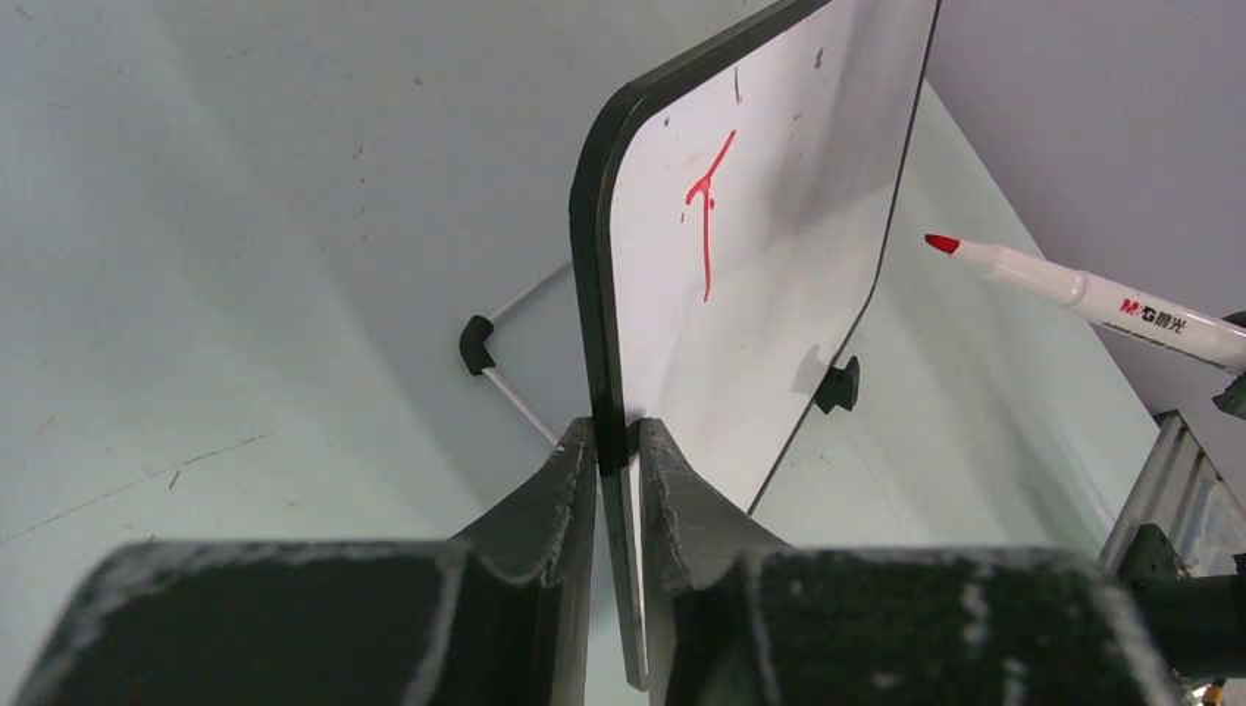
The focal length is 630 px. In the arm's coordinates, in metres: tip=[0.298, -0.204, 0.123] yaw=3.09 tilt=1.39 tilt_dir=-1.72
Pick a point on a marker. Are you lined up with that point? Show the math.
Marker: at (1118, 308)
Where the gripper would land if lowered vertically: (470, 534)
Offset right in the image: about 0.083 m
Offset up in the image: about 0.019 m
Image right, in the arm's axes = (cos(yaw), sin(yaw)) = (cos(3.09), sin(3.09)) = (-0.999, 0.052)
Image up, in the arm's axes = (-sin(yaw), cos(yaw)) = (-0.052, -0.999)
Move = offset right * image right + offset up * image up = 0.083 * (-0.999, 0.052) + 0.019 * (-0.052, -0.999) = (-0.084, -0.015) m
Target = tip + move = (0.298, -0.204) + (-0.084, -0.015) = (0.214, -0.219) m
Length of the move = sqrt((-0.084)^2 + (-0.015)^2) = 0.085 m
Lined up (within 0.02 m)? 0.085 >= 0.02, so no
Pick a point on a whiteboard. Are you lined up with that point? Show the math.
Whiteboard: at (741, 161)
Where the gripper would land if lowered vertically: (470, 534)
Offset right in the image: about 0.010 m
Offset up in the image: about 0.058 m
Image right, in the arm's axes = (cos(yaw), sin(yaw)) = (cos(3.09), sin(3.09)) = (-0.999, 0.052)
Image up, in the arm's axes = (-sin(yaw), cos(yaw)) = (-0.052, -0.999)
Move = offset right * image right + offset up * image up = 0.010 * (-0.999, 0.052) + 0.058 * (-0.052, -0.999) = (-0.013, -0.057) m
Target = tip + move = (0.298, -0.204) + (-0.013, -0.057) = (0.285, -0.261) m
Length of the move = sqrt((-0.013)^2 + (-0.057)^2) = 0.058 m
Lined up (within 0.02 m)? 0.058 >= 0.02, so no
